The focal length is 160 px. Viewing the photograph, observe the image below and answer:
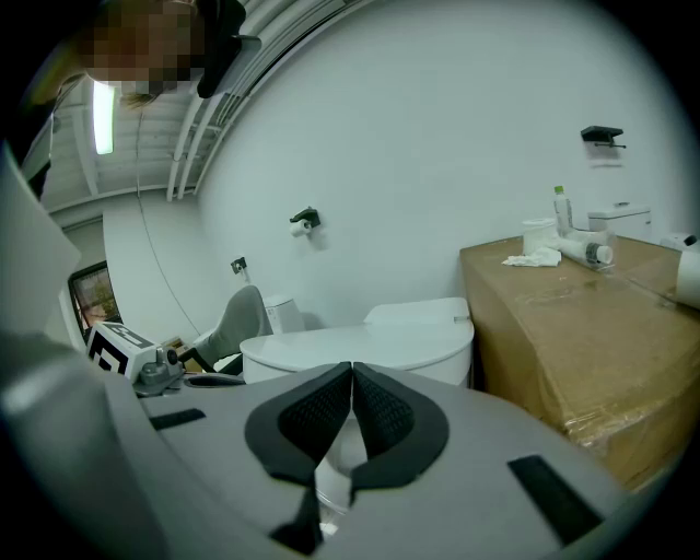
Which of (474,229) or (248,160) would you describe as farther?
(248,160)

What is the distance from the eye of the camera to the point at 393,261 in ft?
2.808

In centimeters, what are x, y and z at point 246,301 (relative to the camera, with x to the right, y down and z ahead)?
(-43.7, 8.6, 61.6)

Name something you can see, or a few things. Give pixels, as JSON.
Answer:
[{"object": "lid", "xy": [361, 345]}, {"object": "large cardboard box", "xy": [580, 328]}]

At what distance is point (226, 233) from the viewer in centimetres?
163.7

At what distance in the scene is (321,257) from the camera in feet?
3.535

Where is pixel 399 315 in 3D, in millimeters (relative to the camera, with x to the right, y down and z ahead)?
(185, 135, 614)

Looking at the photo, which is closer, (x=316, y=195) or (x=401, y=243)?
(x=401, y=243)

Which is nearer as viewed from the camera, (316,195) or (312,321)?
(316,195)

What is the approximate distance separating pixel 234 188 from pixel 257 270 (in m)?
0.899

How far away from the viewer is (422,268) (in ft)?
2.594

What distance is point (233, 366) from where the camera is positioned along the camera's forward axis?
1.051 ft

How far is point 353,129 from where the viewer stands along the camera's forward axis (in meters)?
0.712

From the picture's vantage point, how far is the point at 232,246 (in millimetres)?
1646

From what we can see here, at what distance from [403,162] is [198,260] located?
9.366 feet

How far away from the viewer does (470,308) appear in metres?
0.477

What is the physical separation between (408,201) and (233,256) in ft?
6.328

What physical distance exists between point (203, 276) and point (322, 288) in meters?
2.173
